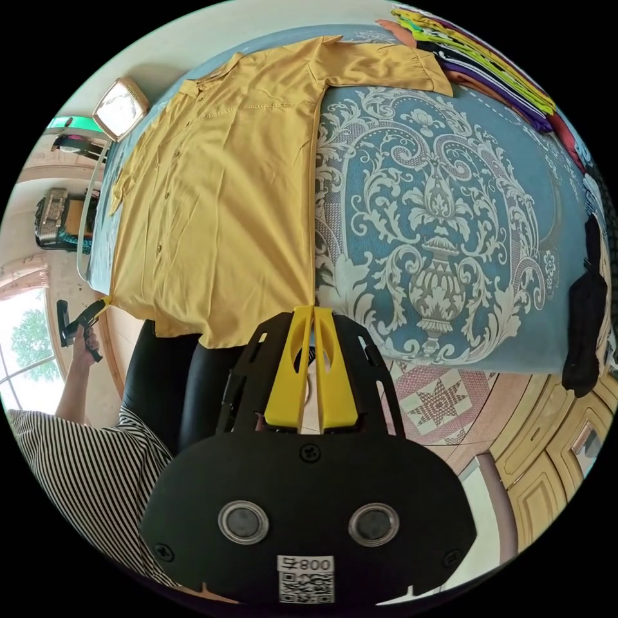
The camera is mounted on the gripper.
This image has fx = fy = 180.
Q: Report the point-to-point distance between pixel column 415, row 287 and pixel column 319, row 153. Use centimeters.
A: That's roughly 22.2cm.
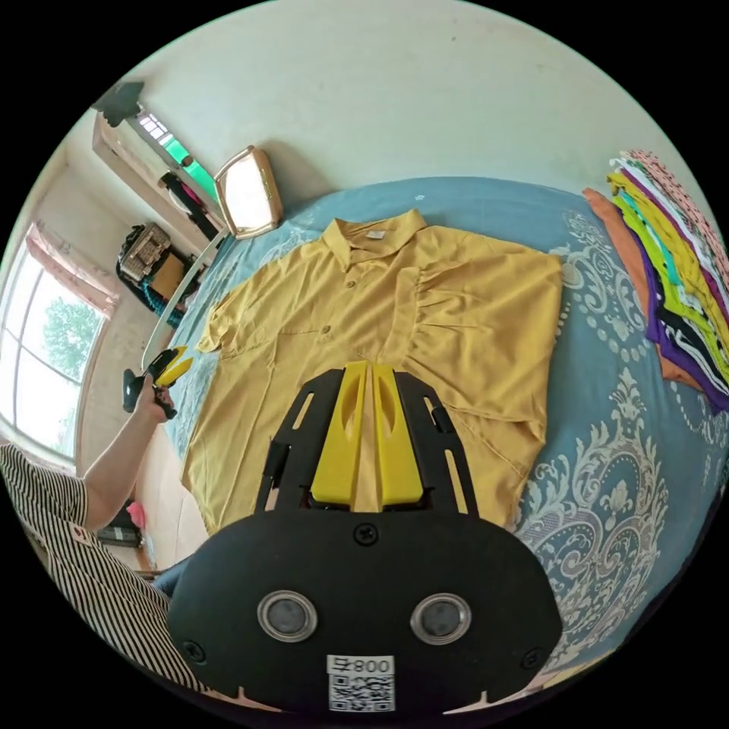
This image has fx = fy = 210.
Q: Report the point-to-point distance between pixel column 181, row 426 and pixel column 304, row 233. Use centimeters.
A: That's roughly 72.1cm.
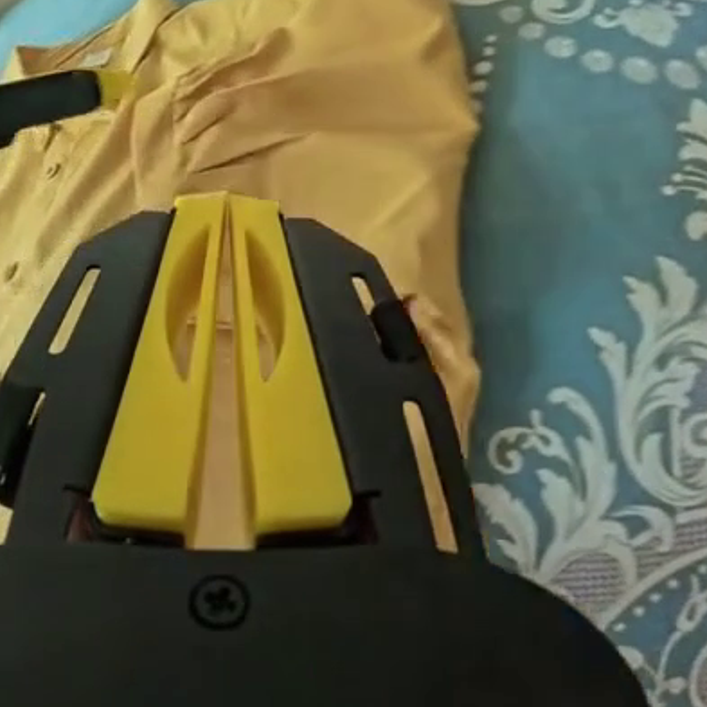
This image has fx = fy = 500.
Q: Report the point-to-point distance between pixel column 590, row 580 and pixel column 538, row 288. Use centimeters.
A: That's roughly 12.8cm.
